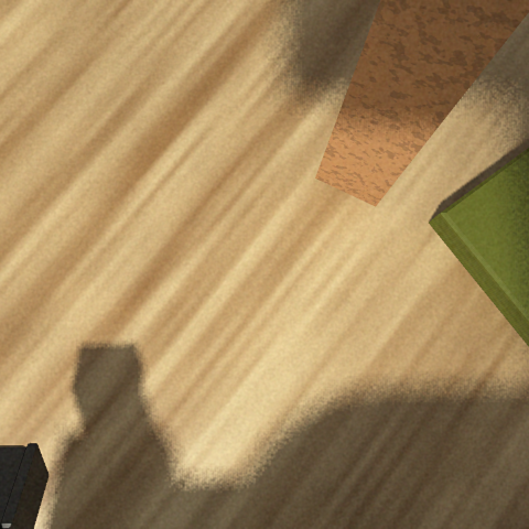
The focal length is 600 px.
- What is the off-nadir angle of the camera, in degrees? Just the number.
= 11
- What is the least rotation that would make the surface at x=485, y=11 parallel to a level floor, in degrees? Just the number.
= 90
